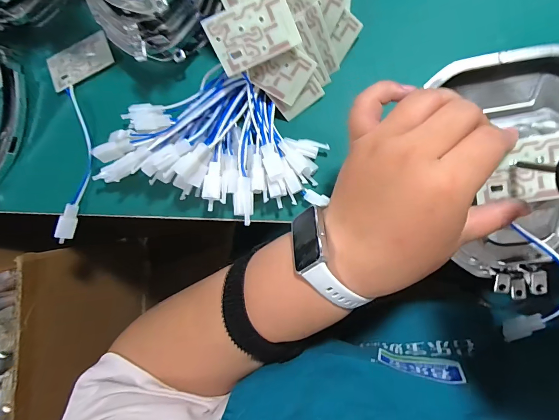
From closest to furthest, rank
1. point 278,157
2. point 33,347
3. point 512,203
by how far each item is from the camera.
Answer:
point 512,203
point 278,157
point 33,347

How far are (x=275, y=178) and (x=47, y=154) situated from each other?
248 millimetres

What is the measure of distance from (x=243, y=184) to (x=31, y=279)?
0.233 m

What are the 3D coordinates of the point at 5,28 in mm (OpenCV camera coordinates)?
(-249, -167, 308)

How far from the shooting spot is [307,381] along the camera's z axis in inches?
9.07

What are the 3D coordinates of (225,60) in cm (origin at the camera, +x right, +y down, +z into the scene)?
(-3.8, -10.8, 23.2)

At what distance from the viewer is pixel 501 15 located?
10.16 inches

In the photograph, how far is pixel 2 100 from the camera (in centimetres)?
29.5

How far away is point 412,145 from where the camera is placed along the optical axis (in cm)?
16.4

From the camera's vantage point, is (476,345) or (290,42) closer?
(290,42)

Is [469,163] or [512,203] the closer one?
[469,163]

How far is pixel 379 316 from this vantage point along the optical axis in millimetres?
310

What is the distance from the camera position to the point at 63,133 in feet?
1.150

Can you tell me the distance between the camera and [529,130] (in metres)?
0.198

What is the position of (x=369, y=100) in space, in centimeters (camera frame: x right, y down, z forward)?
(5.4, -6.4, 18.4)

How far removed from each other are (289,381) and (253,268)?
8.1 centimetres

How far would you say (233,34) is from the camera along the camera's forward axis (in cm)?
22.7

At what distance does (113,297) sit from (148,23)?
1.097 ft

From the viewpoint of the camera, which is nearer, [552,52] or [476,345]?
[552,52]

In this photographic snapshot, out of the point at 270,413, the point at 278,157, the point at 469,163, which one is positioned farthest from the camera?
the point at 278,157

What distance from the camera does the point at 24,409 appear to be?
333 mm

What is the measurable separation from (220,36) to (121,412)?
10.29 inches

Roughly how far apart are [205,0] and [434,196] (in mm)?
236
